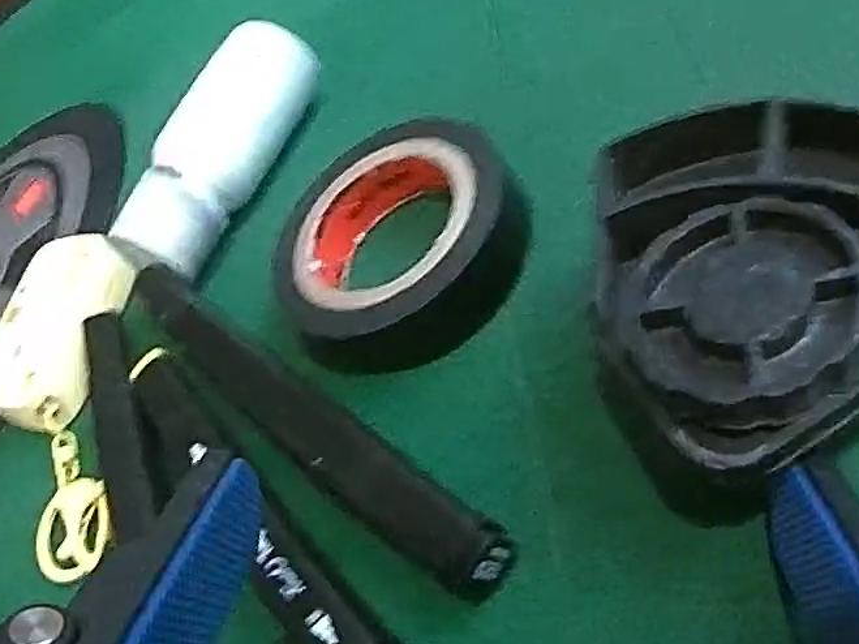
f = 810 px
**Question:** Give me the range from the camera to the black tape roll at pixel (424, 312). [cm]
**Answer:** 15.7

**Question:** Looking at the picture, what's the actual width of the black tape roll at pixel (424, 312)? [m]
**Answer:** 0.057

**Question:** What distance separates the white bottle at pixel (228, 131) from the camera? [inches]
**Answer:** 8.4

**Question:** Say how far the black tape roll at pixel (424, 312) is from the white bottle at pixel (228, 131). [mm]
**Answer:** 94

